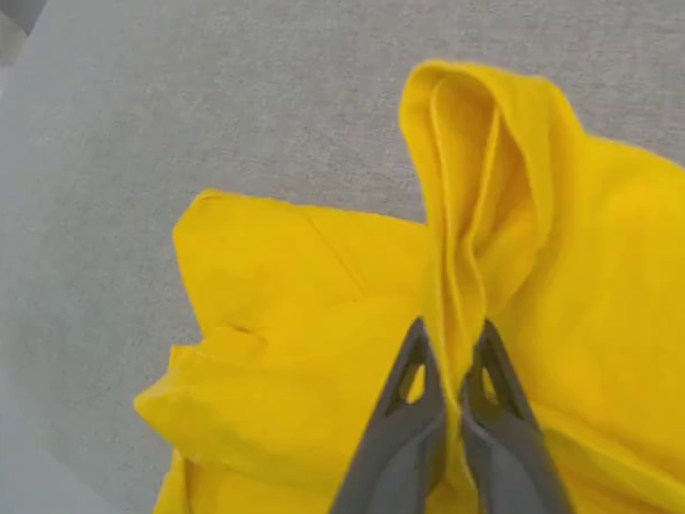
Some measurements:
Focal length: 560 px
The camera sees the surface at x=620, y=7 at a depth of 0.212m.
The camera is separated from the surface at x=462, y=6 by 0.259m.
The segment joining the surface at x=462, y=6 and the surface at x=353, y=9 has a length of 0.066m.
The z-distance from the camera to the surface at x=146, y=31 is 0.423m.
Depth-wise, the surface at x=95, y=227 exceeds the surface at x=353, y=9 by 0.091m.
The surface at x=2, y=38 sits 1.474m from the camera.
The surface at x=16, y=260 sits 0.454m from the camera.
